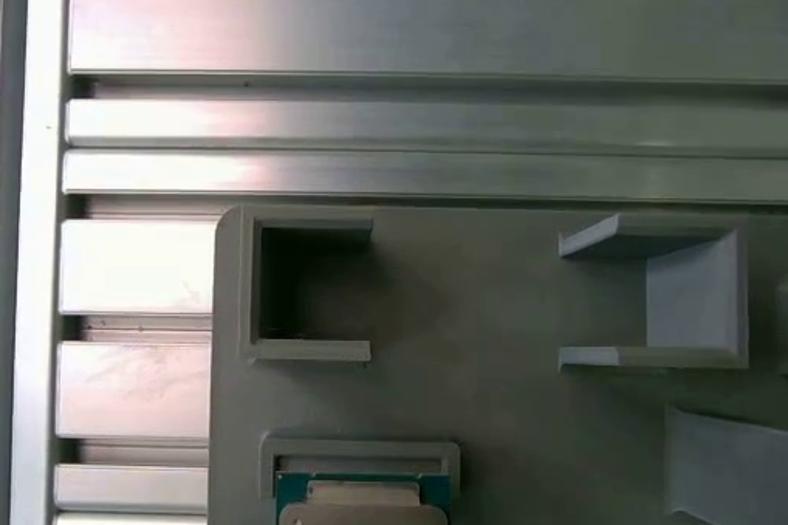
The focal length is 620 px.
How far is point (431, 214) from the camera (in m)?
0.192
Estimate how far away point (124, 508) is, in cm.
19.8
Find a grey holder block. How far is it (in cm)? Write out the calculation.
Location: (694, 262)
Opposite edges: (653, 217), (653, 366)
Apparent span = 366 - 217 = 149 px
True span: about 3.7 cm
Depth = focal length * true span / apparent span = 620 * 3.7 / 149 = 15.4 cm
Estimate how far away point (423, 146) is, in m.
0.200
